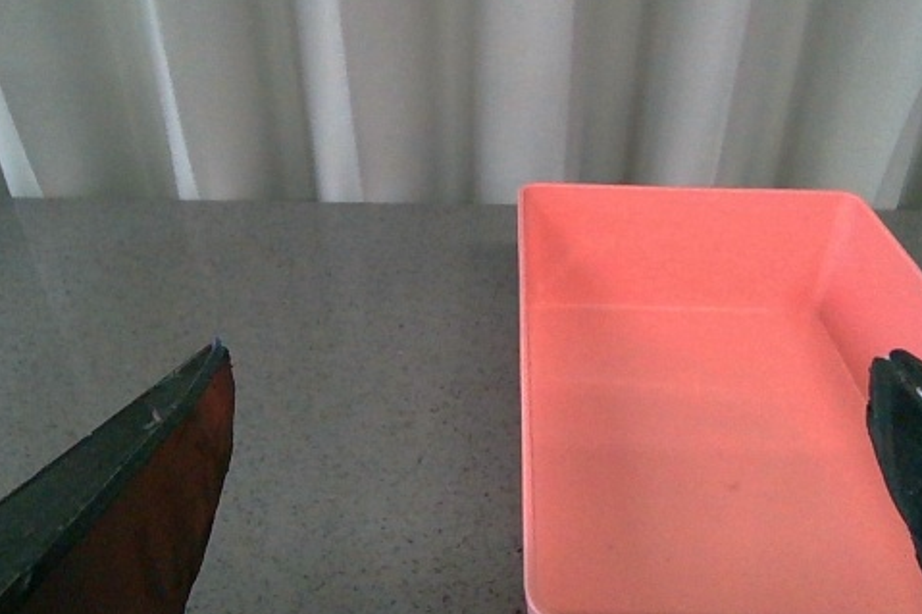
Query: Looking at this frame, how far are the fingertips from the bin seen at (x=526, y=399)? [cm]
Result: 27.8 centimetres
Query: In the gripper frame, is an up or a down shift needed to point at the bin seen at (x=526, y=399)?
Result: down
